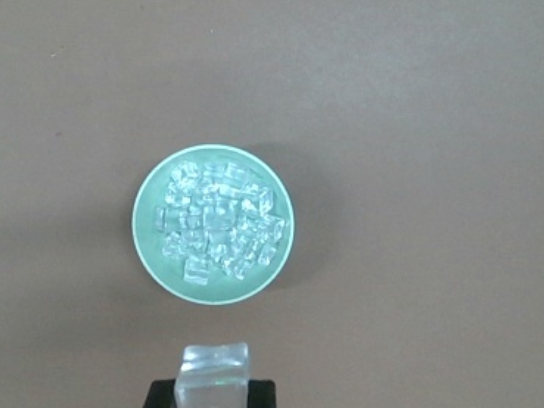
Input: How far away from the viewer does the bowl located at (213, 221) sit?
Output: I'd say 50 centimetres.
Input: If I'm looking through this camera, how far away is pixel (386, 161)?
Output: 52 centimetres, roughly.
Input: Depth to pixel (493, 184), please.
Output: 52 centimetres.
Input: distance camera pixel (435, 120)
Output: Maybe 51 centimetres.
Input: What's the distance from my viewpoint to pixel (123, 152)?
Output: 52 centimetres.
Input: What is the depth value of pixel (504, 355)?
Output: I'd say 54 centimetres.
